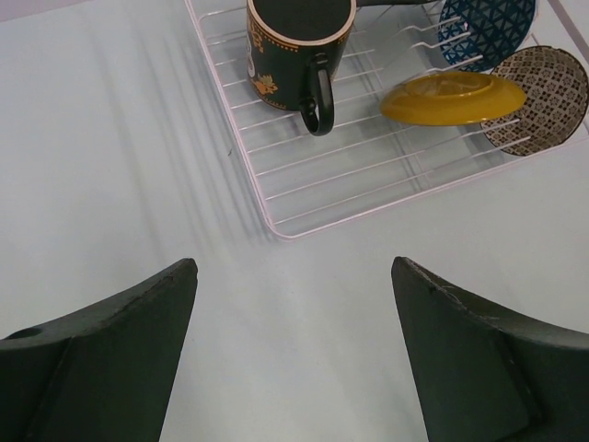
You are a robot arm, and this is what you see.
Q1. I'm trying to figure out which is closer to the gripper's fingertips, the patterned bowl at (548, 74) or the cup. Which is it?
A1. The cup.

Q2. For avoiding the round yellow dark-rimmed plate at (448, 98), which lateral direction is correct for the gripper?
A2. Left.

